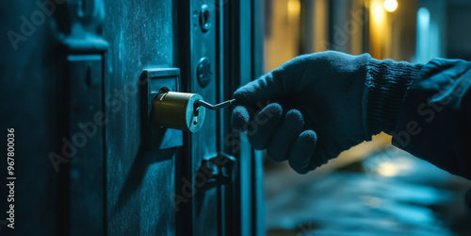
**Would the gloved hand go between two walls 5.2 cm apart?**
No.

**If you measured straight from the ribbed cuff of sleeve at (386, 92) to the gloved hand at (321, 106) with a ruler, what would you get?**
7.1 cm.

